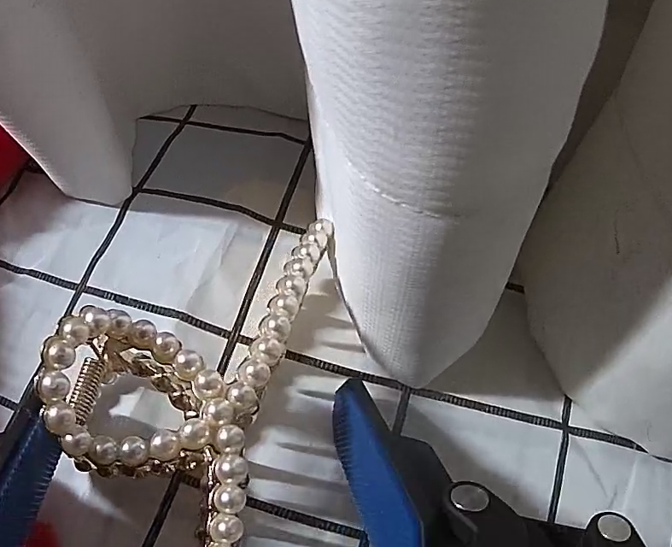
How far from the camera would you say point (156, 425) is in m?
0.12

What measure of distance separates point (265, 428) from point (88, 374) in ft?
0.15

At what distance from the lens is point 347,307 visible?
134 mm

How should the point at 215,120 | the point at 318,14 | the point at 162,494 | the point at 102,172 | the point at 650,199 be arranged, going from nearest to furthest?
the point at 318,14
the point at 650,199
the point at 162,494
the point at 102,172
the point at 215,120

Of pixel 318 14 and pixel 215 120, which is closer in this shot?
pixel 318 14

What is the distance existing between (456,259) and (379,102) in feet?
0.11

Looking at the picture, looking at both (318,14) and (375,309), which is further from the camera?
(375,309)

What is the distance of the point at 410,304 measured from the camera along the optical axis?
107mm

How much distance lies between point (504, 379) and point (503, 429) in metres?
0.01

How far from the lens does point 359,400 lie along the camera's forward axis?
11.5 centimetres

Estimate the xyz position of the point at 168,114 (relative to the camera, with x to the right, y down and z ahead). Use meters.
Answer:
(-0.060, -0.059, 0.182)

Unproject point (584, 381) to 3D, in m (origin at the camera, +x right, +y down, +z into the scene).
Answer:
(0.067, 0.028, 0.127)

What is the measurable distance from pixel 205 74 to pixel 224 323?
9.4 cm

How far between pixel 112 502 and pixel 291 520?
43 millimetres

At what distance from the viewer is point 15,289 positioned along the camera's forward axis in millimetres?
135

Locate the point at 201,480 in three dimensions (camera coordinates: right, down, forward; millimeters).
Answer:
(-30, 49, 114)

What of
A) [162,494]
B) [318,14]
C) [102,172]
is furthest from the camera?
[102,172]

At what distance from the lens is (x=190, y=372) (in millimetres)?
115

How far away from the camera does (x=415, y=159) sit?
2.95 inches

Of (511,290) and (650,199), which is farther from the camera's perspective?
(511,290)

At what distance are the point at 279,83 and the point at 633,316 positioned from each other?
13.2 cm

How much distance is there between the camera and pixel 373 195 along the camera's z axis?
0.09 m

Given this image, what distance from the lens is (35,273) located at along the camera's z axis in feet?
0.45
